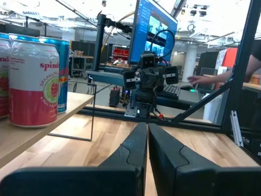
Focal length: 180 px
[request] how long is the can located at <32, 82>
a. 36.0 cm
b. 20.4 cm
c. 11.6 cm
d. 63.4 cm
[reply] c
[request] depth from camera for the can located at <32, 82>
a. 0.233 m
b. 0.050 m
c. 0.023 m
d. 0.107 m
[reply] a
